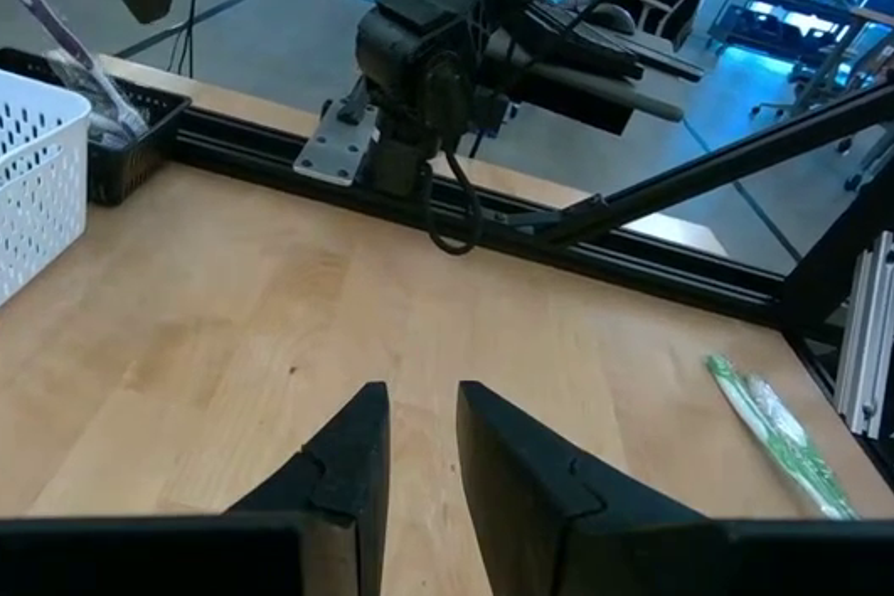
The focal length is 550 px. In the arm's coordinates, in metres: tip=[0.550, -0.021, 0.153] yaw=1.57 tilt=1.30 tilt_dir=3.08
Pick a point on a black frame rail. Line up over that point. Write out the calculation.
Black frame rail: at (534, 216)
Where the gripper would land: below the image
Offset right in the image ≈ 0.150 m
Offset up in the image ≈ 0.332 m
Image right, in the arm's axes = (cos(yaw), sin(yaw)) = (cos(1.57), sin(1.57)) = (0.001, 1.000)
Image up, in the arm's axes = (-sin(yaw), cos(yaw)) = (-1.000, 0.001)
Move = offset right * image right + offset up * image up = 0.150 * (0.001, 1.000) + 0.332 * (-1.000, 0.001) = (-0.332, 0.150) m
New position = tip + move = (0.550, -0.021) + (-0.332, 0.150) = (0.218, 0.129) m
Length of the move = sqrt((-0.332)^2 + 0.150^2) = 0.364 m
Lined up before the move (within 0.02 m)? 0.364 >= 0.02, so no
